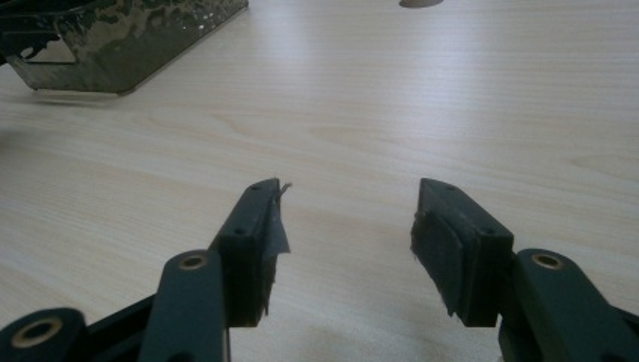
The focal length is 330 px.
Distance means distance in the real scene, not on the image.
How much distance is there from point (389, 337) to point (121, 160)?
248mm

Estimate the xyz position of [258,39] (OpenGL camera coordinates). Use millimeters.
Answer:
(-77, 180, -418)

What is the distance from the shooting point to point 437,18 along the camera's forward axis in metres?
0.357

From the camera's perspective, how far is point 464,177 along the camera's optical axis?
0.184 metres

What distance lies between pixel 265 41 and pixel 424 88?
9.27 inches

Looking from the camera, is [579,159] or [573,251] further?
[579,159]

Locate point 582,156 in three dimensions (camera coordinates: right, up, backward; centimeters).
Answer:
(14.6, 1.4, -18.0)

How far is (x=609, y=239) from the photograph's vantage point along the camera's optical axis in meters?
0.143

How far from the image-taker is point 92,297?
17.2 centimetres

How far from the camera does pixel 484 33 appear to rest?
308 millimetres

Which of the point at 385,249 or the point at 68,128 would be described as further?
the point at 68,128

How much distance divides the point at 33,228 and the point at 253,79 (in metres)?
0.218

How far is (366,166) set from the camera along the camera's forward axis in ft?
0.675

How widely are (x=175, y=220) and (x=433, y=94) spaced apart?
0.205 m

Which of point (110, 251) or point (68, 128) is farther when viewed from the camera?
point (68, 128)

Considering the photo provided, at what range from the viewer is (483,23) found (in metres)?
0.327

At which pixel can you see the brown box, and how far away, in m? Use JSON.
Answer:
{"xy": [113, 35], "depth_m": 0.330}

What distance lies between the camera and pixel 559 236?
0.489ft
